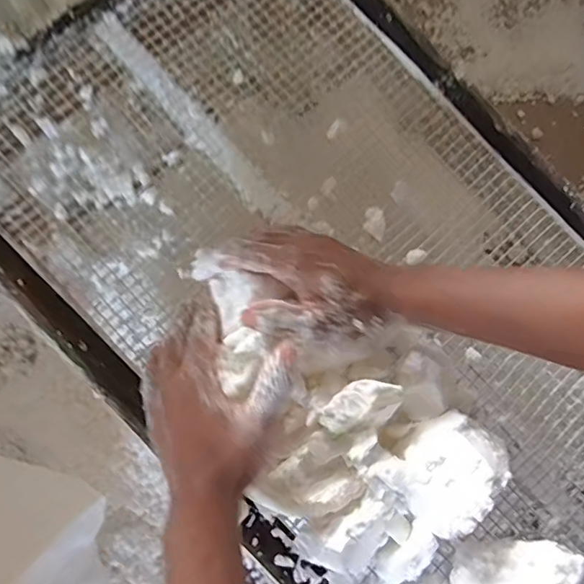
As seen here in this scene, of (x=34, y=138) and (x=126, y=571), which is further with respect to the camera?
(x=126, y=571)

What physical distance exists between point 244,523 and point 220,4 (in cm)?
46.5

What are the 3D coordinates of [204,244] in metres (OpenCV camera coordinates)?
(-0.074, -0.039, 0.480)

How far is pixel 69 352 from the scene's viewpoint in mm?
440

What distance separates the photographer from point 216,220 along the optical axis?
48.4 cm

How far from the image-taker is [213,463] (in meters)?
0.352

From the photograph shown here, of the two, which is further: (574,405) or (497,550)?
(574,405)

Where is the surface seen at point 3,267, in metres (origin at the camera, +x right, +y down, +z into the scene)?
(-0.229, -0.017, 0.456)

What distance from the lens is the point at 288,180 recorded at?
1.590 ft

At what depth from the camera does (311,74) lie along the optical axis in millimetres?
514

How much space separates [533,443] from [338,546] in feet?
0.661

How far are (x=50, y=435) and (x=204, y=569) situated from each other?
0.435m

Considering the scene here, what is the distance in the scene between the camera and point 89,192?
0.486 metres

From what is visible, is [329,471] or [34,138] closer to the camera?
[329,471]

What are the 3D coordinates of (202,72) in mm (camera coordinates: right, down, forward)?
(-78, -195, 512)

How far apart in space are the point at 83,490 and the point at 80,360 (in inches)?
9.12

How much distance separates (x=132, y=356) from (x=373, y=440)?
20.8cm

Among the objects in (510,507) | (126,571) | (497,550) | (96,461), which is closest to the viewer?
(497,550)

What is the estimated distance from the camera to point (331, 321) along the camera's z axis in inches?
14.84

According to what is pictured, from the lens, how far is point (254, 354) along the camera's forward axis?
380 millimetres

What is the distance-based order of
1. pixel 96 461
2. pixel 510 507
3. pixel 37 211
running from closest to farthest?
pixel 510 507, pixel 37 211, pixel 96 461

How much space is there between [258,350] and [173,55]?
0.298 m

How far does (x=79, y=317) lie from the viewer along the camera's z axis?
45.3cm
